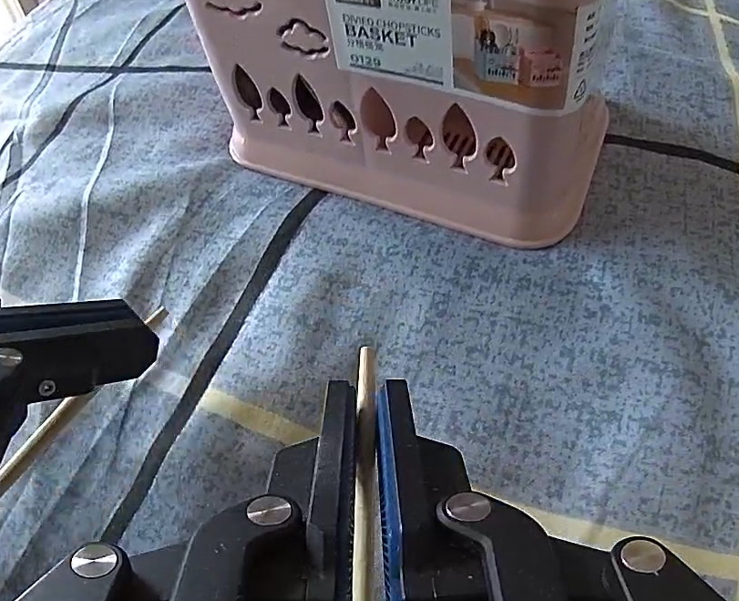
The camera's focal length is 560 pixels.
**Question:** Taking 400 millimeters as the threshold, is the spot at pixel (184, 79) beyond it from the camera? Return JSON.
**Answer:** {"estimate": false}

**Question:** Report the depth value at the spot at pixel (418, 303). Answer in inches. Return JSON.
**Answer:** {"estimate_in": 6.8}

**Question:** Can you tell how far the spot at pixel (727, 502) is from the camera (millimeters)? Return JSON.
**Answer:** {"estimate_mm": 122}

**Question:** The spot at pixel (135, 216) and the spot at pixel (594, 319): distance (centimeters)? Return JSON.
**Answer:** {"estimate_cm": 17.3}

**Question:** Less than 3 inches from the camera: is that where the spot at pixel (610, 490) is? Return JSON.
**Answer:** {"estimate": false}

